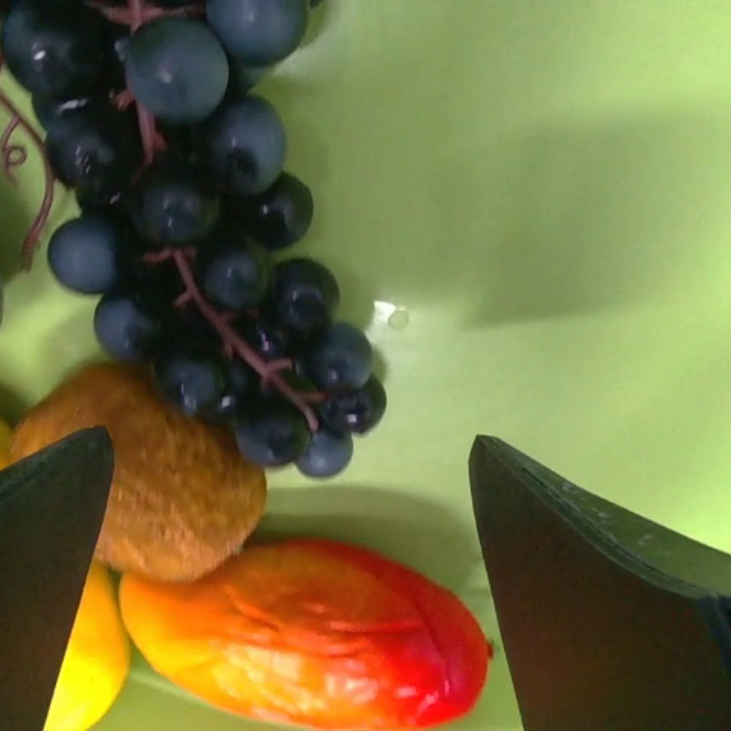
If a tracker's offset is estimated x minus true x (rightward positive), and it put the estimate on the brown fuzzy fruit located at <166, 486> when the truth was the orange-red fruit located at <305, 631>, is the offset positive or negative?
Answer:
negative
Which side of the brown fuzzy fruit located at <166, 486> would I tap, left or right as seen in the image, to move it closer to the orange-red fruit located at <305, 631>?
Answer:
left
